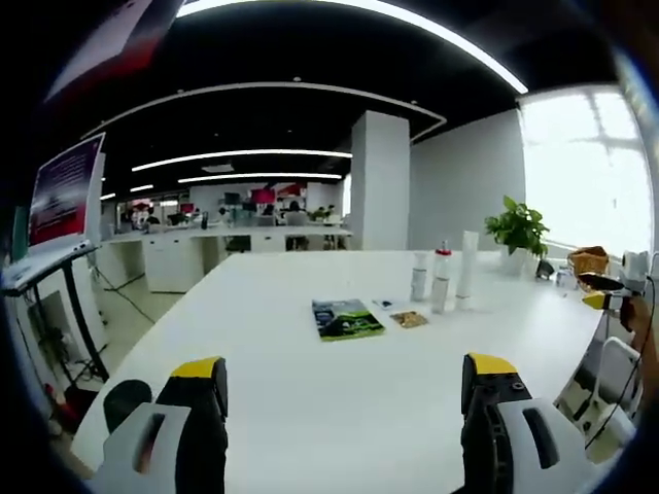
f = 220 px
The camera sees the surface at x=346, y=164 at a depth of 194in.
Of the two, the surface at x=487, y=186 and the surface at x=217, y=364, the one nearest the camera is the surface at x=217, y=364.
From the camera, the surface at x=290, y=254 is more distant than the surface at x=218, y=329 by 28in.
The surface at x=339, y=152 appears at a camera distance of 163in.
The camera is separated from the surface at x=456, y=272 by 33in.
